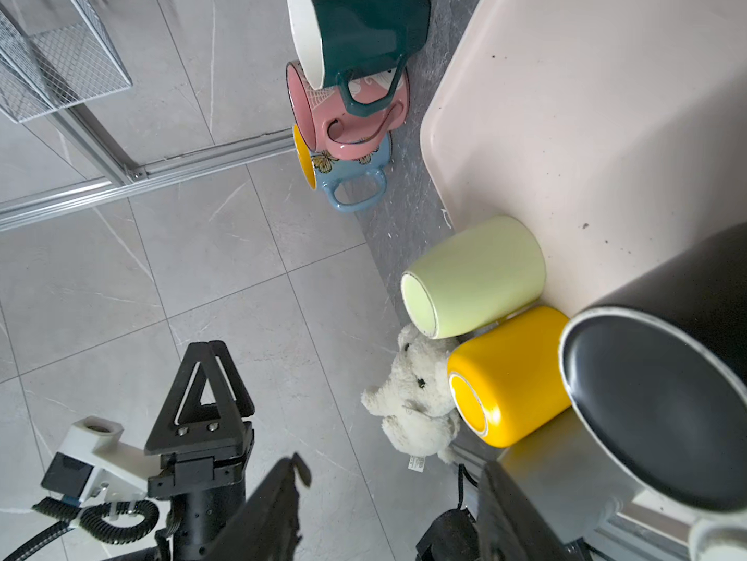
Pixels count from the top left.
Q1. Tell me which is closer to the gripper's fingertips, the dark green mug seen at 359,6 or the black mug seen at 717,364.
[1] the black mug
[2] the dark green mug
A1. 1

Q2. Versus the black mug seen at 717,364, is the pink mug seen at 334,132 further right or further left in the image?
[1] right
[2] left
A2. 2

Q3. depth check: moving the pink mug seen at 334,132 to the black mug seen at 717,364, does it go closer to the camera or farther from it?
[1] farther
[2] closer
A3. 2

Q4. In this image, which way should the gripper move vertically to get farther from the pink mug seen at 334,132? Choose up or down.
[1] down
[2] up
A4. 1

